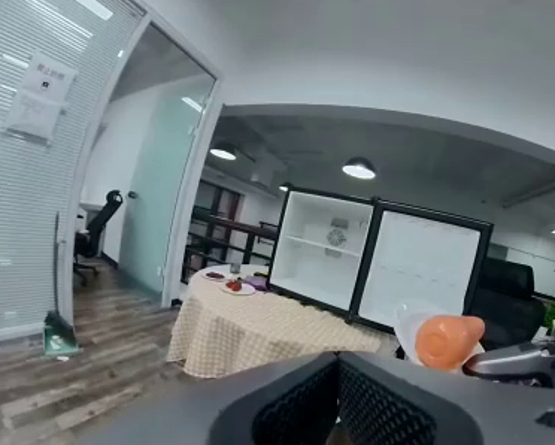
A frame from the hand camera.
Prompt: I'd like to know how much farther pixel [309, 103] is than pixel [405, 284] from where the camera is. Measure in centimetres.
Response: 121.5 cm

Prompt: Could you estimate how far pixel [382, 82] is from the camera? Measure in centimetres.
Response: 153.9 cm

Prompt: Report the point-to-point distance between pixel [309, 103] and pixel [382, 82]. Measure in centimetres.
Response: 63.3 cm

Prompt: Give me the direct distance from pixel [311, 33] to pixel [187, 393]. Measure in centimetres.
Response: 275.1 cm

Prompt: Quick one: depth of pixel [354, 221]? Measure in centimetres.
Response: 99.2 cm

Prompt: Work out how far pixel [311, 33] is from the camera's viewpoint. Measure in centimetres.
Response: 195.2 cm

Prompt: How far does pixel [187, 393] lie from the point of view of this shot? Measure in centimetres.
Response: 6.9 cm

